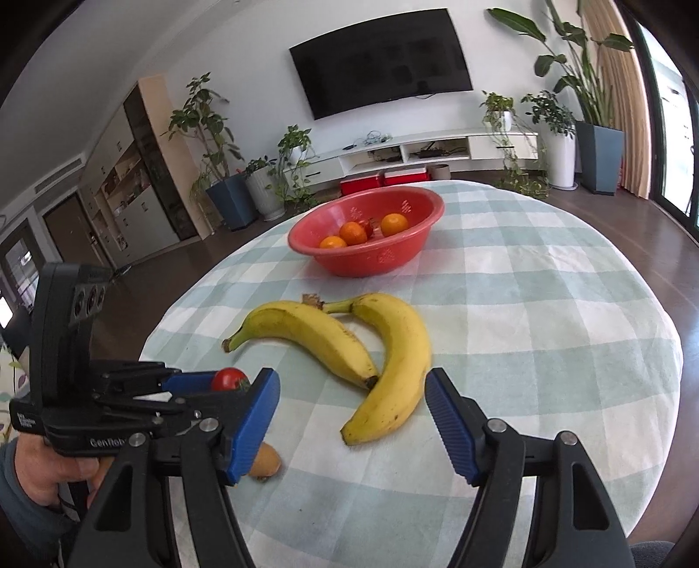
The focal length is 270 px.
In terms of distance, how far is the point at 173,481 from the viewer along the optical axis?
0.482 ft

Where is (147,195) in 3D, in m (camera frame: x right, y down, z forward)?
(-2.644, -1.417, 2.542)

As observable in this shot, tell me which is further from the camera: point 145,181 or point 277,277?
point 145,181

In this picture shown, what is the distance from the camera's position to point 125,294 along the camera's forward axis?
252.5 cm

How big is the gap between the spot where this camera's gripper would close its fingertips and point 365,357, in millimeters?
51

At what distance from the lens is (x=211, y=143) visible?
6.939 ft

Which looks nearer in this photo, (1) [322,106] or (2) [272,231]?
(2) [272,231]

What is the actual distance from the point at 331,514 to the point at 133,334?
2.27 meters

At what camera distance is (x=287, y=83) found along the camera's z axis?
1.69 meters

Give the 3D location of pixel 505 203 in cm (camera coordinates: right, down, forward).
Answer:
(25.2, -16.3, 36.1)

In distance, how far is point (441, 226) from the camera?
13.80 inches

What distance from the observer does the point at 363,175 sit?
2040 mm

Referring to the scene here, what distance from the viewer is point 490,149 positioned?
143.0 centimetres

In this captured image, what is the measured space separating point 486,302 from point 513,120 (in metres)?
1.96

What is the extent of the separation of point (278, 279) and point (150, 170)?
11.313 feet

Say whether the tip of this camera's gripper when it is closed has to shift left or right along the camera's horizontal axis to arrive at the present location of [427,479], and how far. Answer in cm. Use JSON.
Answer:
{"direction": "right", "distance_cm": 4.3}

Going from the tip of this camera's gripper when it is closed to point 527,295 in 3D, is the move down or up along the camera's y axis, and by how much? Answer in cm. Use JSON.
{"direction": "up", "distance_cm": 4.4}

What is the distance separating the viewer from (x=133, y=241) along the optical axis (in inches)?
126.83

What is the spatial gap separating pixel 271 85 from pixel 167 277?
2094 mm

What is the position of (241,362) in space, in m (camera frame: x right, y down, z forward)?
(-0.109, 0.059, 0.248)

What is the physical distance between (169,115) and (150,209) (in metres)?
1.31

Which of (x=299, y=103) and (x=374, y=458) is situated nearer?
(x=374, y=458)

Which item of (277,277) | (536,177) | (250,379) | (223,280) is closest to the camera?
(250,379)

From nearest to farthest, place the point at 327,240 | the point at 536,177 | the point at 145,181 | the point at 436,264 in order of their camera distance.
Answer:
the point at 436,264 < the point at 327,240 < the point at 536,177 < the point at 145,181

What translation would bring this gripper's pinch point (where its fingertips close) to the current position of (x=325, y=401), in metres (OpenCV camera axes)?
(-0.019, 0.036, 0.059)

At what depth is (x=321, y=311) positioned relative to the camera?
0.757ft

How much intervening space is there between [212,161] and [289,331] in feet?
8.72
